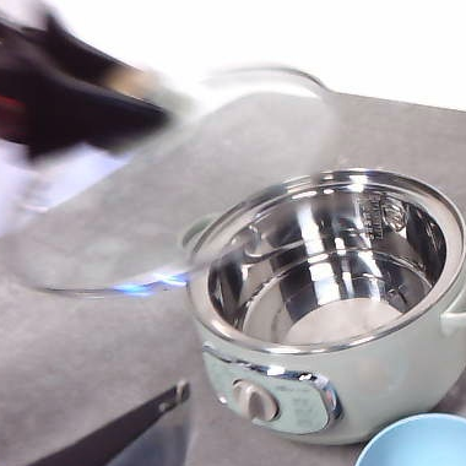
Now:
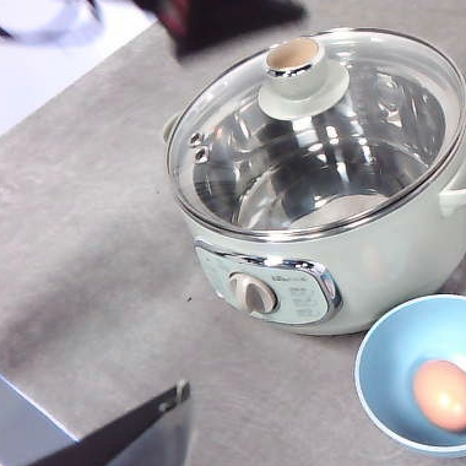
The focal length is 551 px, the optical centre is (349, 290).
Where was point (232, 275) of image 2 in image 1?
[236, 382]
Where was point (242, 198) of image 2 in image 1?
[249, 303]
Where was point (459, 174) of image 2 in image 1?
[460, 297]
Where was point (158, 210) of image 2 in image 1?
[164, 307]
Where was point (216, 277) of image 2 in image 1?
[220, 383]
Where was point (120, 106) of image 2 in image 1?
[138, 204]
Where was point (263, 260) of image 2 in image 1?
[267, 370]
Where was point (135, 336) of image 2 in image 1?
hidden
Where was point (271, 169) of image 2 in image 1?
[279, 276]
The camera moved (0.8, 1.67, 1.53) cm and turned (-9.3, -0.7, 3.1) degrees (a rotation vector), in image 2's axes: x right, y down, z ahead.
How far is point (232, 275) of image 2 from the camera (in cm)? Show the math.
In image 1: (236, 382)
Lens distortion: small
Corrected for the turn = (236, 382) rotated by (9.3, 0.7, -3.1) degrees = (247, 297)
Shift in y = 297 - 275 = 22 px
Pixels from centre = 297 - 290 = 7 px
Depth = (focal length * move down - pixels from centre * move ahead) / shift = (551 * 1.67 - 7 * 1.53) / 22 = (920.17 - 10.71) / 22 = 909.46 / 22 = 41.3 cm
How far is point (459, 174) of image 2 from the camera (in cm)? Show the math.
In image 1: (460, 297)
Lens distortion: small
Corrected for the turn = (460, 297) rotated by (9.3, 0.7, -3.1) degrees = (466, 201)
Shift in y = 201 - 174 = 27 px
Pixels from centre = 201 - 290 = -89 px
Depth = (focal length * move down - pixels from centre * move ahead) / shift = (551 * 1.67 - (-89) * 1.53) / 27 = (920.17 - (-136.17)) / 27 = 1056.34 / 27 = 39.1 cm
